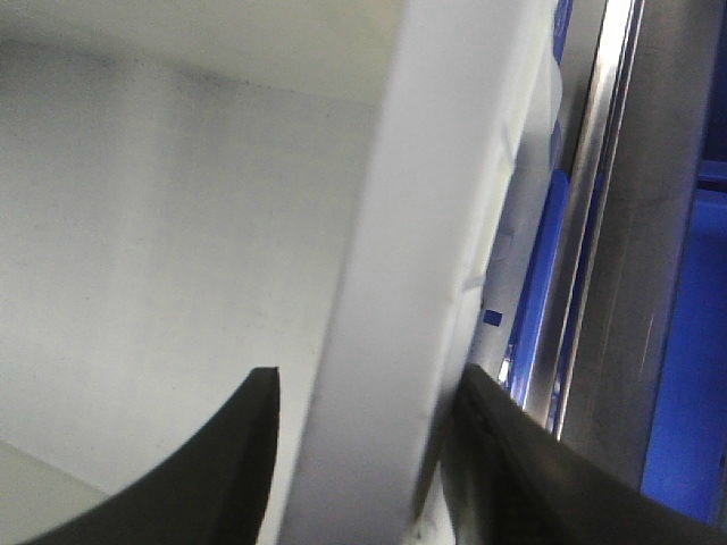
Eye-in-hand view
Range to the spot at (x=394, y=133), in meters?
0.076 m.
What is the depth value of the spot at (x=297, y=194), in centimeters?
30.2 cm.
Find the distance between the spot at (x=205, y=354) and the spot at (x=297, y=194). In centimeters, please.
10.6 cm.
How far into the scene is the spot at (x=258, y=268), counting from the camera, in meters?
0.309 m.
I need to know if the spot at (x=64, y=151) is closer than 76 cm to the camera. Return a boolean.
True
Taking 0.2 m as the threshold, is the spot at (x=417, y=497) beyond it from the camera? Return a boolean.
False
